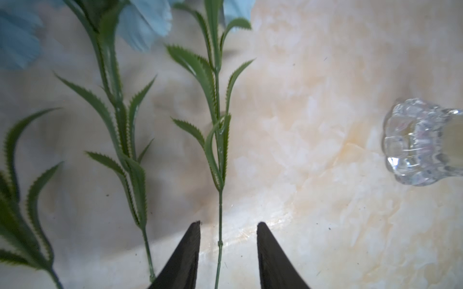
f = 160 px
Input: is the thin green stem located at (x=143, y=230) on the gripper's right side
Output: No
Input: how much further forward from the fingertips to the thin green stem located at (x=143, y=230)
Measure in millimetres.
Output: 10 millimetres
